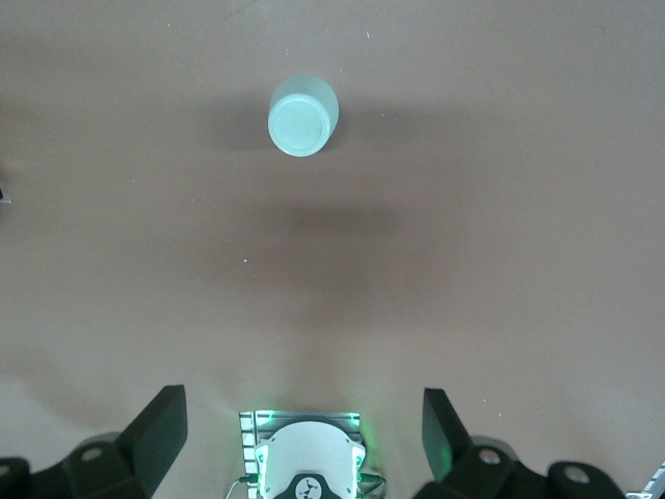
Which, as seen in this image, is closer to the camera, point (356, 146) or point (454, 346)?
point (356, 146)

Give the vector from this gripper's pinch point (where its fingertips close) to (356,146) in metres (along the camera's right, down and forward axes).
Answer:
(0.035, -0.177, 0.287)

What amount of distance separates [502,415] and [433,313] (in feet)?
0.82

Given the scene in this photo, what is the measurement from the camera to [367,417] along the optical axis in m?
0.66

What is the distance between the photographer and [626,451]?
704mm

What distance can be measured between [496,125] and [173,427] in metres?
0.43

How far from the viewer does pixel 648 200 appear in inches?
19.02

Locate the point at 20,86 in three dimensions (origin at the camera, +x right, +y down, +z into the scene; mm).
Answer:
(-331, -173, 419)

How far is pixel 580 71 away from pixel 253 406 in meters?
0.63

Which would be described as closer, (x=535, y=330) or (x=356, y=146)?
(x=356, y=146)

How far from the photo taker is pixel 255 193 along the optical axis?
0.48 metres

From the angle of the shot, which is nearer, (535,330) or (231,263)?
(231,263)

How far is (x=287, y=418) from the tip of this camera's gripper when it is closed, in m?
0.55

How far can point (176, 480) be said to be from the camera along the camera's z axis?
73.5 cm

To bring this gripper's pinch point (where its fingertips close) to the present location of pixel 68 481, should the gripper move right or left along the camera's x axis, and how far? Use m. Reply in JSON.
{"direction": "left", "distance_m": 0.055}

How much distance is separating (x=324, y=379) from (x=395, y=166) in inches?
13.51

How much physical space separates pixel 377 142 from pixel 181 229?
10.24 inches

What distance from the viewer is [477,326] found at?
0.57m

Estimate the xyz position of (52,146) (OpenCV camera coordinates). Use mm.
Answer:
(-318, -118, 448)

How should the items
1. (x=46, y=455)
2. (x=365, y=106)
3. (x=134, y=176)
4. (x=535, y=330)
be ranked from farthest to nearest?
1. (x=46, y=455)
2. (x=535, y=330)
3. (x=134, y=176)
4. (x=365, y=106)

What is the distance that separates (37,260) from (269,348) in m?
0.33

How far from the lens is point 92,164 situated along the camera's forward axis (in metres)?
0.46

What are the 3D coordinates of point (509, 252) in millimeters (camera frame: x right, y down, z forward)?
(224, 1, 515)

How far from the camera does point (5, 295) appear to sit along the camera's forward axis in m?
0.54

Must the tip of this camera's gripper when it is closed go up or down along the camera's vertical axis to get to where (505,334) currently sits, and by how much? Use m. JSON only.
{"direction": "down", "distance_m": 0.060}

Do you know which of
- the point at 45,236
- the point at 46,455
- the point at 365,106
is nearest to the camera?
the point at 365,106

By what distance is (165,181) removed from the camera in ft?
1.54
